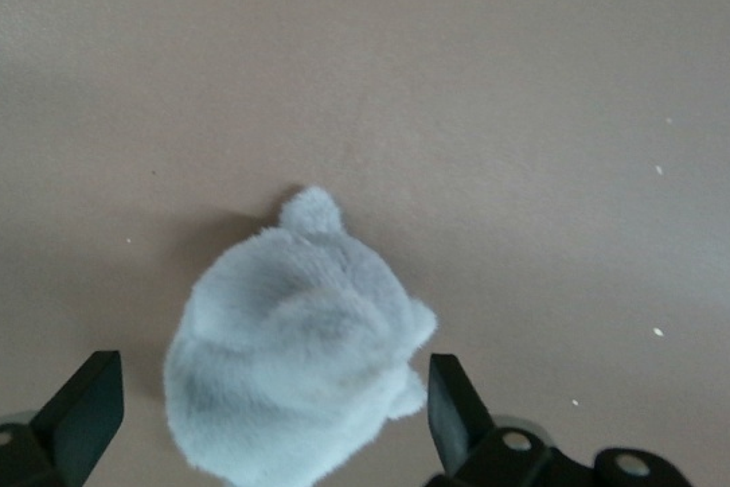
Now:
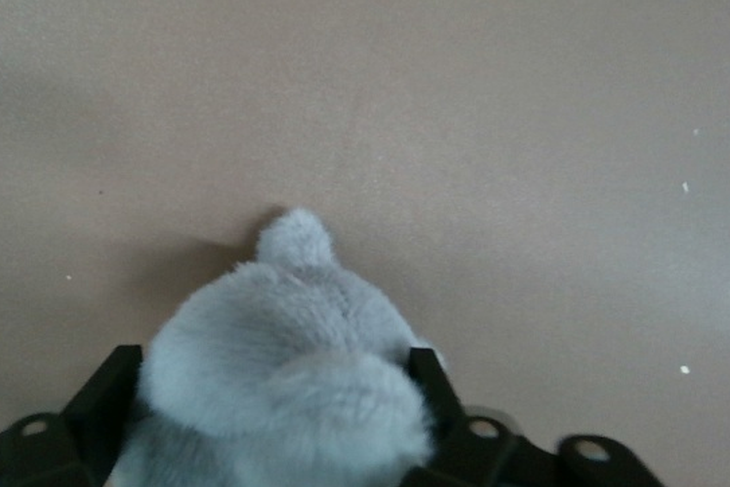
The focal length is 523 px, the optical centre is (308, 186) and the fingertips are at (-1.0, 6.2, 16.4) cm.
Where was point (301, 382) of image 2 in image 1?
[299, 308]
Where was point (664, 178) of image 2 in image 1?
[639, 161]
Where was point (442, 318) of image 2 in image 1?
[436, 281]
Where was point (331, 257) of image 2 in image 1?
[339, 226]
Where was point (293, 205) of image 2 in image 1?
[309, 183]
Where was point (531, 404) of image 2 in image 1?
[517, 358]
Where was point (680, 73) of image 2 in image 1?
[655, 69]
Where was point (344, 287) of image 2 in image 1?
[346, 249]
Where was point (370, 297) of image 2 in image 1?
[367, 258]
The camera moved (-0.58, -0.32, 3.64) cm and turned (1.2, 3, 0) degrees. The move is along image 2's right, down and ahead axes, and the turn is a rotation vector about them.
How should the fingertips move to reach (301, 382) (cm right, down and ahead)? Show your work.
In image 1: (299, 308)
Lens distortion: small
Without the rotation = (299, 308) rotated by (-1.2, -3, 0) degrees = (271, 320)
Disparity in y = 320 - 382 = -62 px
Pixels from centre = 320 - 186 = 134 px
Depth = (focal length * move down - pixels from centre * move ahead) / disparity = (523 * (-0.32) - 134 * 3.64) / (-62) = (-167.36 - 487.76) / (-62) = -655.12 / (-62) = 10.6 cm
Right of the camera = (x - centre x) * depth / focal length = (301 - 308) * 10.6 / 523 = -0.1 cm
Down from the camera = (y - centre y) * depth / focal length = (382 - 186) * 10.6 / 523 = 4.0 cm
Offset = (right, down, depth) - fingertips = (-0.1, 4.0, 10.6) - (-1.0, 6.2, 16.4) = (0.9, -2.2, -5.8) cm
Between the fingers? no
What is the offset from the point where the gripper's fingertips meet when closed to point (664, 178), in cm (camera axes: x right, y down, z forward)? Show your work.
In image 1: (639, 161)
Lens distortion: small
Without the rotation = (639, 161) rotated by (-1.2, -3, 0) degrees = (602, 173)
Disparity in x = 602 - 664 = -62 px
Pixels from centre = 602 - 308 = 294 px
Depth = (focal length * move right - pixels from centre * move ahead) / disparity = (523 * (-0.58) - 294 * 3.64) / (-62) = (-303.34 - 1070.16) / (-62) = -1373.5 / (-62) = 22.2 cm
Right of the camera ≈ 15.4 cm
Down from the camera ≈ -0.3 cm
Offset = (right, down, depth) - fingertips = (15.4, -0.3, 22.2) - (-1.0, 6.2, 16.4) = (16.4, -6.5, 5.8) cm
Between the fingers? no
